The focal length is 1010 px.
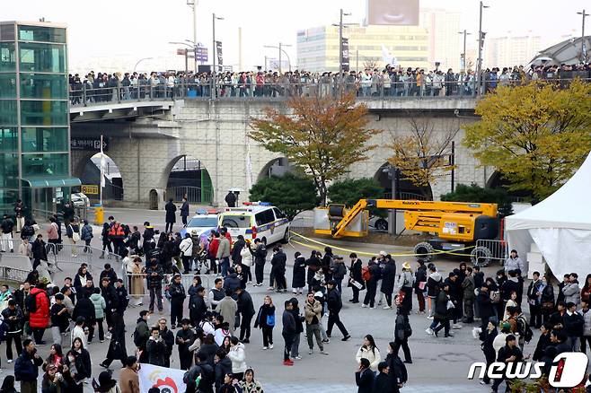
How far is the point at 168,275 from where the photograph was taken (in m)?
26.4

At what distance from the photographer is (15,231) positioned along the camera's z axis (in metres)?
36.8

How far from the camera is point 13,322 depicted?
1983cm

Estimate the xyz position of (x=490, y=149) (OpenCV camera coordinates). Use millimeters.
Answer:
(6564, -1584, 34062)

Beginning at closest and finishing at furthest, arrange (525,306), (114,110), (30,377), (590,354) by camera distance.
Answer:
(30,377) < (590,354) < (525,306) < (114,110)

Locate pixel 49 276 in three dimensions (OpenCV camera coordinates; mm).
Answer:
(-6360, 2081, 26250)

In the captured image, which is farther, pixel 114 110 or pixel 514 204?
pixel 114 110

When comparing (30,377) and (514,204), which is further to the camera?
(514,204)

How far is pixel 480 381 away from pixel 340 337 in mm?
4307

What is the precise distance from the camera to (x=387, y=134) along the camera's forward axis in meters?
42.9

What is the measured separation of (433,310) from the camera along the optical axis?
23188 millimetres

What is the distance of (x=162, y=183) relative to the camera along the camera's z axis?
161ft

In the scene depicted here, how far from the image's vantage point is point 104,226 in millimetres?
31234

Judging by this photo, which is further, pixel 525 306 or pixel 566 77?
pixel 566 77

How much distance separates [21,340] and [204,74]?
2959 centimetres

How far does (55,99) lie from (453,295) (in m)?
23.1

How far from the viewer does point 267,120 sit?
41.7 meters

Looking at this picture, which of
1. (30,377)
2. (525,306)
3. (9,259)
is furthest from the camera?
(9,259)

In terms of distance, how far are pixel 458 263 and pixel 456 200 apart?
5329 millimetres

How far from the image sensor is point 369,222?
121ft

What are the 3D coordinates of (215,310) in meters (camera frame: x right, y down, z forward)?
(-1.65, 2.33, 20.75)

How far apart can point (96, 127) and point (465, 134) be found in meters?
20.8

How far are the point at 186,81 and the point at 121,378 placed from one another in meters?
33.8
